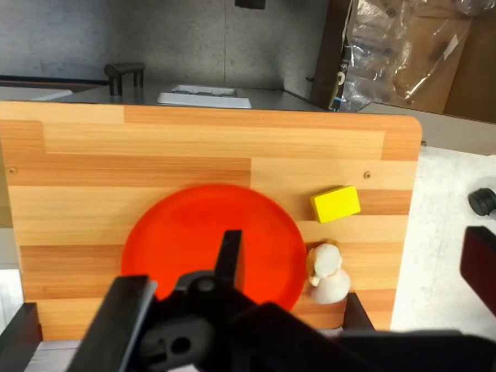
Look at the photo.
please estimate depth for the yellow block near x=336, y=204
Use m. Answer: around 0.408 meters
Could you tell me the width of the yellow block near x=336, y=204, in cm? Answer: around 3.2 centimeters
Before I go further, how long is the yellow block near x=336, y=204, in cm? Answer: around 4.8 centimeters
